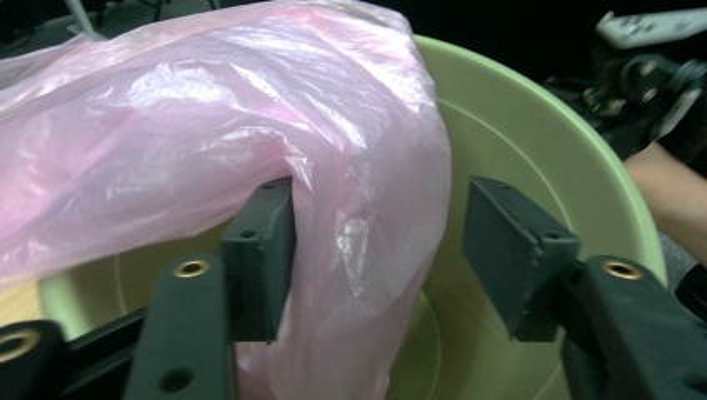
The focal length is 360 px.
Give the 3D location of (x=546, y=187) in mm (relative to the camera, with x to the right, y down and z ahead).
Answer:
(95, -6, 177)

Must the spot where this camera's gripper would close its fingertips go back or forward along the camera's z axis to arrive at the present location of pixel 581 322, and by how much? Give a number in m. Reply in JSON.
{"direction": "back", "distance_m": 0.045}

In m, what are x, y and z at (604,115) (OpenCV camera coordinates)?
(0.186, -0.063, 0.266)

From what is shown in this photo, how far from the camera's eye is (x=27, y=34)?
1742mm

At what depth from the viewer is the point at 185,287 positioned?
0.064 metres

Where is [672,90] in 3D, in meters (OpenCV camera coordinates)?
(0.217, -0.074, 0.244)

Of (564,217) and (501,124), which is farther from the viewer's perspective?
(501,124)

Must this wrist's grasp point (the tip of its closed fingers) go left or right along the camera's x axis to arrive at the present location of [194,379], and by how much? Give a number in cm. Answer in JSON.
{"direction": "left", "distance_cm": 3.1}

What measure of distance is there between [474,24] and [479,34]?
0.100 ft

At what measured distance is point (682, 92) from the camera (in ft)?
0.801

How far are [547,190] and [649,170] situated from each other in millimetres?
183

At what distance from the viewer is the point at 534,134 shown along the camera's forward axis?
182mm

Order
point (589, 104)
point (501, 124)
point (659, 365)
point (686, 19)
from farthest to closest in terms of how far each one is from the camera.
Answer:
point (589, 104), point (686, 19), point (501, 124), point (659, 365)

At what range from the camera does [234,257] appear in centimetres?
7.5

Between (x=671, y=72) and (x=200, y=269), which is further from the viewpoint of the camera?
(x=671, y=72)

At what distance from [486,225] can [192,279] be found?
0.235 feet

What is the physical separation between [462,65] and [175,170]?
0.156 meters

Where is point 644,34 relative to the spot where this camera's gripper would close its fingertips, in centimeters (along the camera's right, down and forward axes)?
(18.6, -11.9, 12.8)

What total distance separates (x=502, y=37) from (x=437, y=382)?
3.179 ft

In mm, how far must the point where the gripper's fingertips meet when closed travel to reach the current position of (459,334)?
198

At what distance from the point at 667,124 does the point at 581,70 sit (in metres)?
0.799

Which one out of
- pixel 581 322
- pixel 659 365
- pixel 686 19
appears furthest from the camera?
pixel 686 19

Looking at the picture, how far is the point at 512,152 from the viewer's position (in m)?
0.194

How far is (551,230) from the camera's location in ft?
0.254

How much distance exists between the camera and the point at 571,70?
0.926 m

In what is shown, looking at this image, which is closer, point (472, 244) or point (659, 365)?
point (659, 365)

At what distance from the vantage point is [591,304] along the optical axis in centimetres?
6.4
